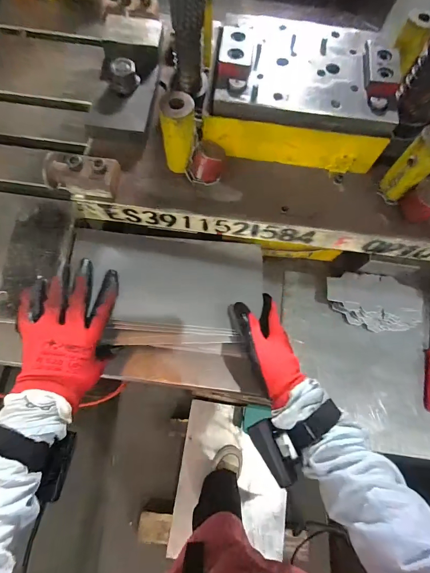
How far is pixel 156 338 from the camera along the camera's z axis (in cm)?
45.2

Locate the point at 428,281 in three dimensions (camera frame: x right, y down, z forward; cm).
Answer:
(38.9, -0.9, 58.6)

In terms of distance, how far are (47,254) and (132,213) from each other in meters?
0.121

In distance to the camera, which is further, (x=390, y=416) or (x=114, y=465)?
(x=114, y=465)

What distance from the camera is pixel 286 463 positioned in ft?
1.131

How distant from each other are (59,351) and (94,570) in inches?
50.65

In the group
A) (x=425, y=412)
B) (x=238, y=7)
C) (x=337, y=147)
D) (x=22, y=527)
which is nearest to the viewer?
(x=22, y=527)

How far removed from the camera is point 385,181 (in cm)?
43.8

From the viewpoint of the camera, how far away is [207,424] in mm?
1220

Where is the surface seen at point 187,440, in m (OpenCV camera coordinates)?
(-0.104, 0.580, 1.210)

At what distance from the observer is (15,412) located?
1.102 feet

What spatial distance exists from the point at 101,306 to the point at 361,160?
1.280 ft

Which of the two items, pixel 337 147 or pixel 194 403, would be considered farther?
pixel 194 403

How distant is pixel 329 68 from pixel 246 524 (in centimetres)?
131.1

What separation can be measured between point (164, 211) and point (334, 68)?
0.281m

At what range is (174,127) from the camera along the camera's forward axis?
0.369 m

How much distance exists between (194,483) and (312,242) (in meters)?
1.066

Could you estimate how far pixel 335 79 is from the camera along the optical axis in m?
0.402

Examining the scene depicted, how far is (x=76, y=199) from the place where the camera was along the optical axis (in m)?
0.428

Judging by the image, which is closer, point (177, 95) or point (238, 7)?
point (177, 95)

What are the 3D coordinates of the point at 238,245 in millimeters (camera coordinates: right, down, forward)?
(39, -68, 538)

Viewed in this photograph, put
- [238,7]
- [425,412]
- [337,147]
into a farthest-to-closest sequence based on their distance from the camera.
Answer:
[238,7], [425,412], [337,147]

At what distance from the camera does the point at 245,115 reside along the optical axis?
0.395 meters
